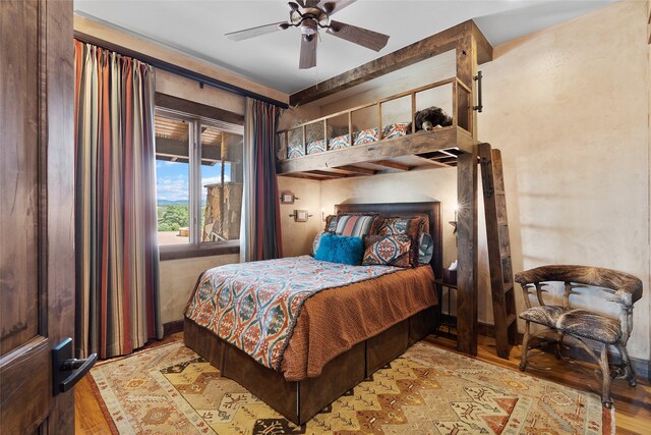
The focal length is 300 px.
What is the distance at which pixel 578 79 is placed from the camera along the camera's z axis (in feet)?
8.73

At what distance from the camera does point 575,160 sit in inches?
105

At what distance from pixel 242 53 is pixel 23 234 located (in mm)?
3354

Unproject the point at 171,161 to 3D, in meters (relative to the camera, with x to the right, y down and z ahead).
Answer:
(-1.74, -0.63, 3.41)

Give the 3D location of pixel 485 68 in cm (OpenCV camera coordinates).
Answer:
(170, -157, 320)

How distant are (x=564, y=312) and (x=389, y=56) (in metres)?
2.96

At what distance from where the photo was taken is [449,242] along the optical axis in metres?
3.48

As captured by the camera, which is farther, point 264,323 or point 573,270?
point 573,270

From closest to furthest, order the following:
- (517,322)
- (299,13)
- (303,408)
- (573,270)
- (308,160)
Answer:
(303,408) < (299,13) < (573,270) < (517,322) < (308,160)

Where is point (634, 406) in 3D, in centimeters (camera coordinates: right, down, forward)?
(199, 122, 195)

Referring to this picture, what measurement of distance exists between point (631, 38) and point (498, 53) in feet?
3.26

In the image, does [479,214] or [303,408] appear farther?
[479,214]

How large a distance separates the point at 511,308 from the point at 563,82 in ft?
7.01

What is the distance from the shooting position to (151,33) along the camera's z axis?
9.68 feet

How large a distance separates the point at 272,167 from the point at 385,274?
2206 millimetres

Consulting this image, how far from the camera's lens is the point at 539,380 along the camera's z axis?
2.25m

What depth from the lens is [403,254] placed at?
3062 millimetres

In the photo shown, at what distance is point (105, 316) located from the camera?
2.69 m

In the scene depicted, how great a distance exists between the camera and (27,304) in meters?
0.59

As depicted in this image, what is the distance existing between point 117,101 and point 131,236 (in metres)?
1.26

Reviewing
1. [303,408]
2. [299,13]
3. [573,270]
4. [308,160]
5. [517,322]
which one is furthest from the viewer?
[308,160]

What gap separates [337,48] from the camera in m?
3.25

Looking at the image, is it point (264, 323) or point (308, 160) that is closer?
point (264, 323)
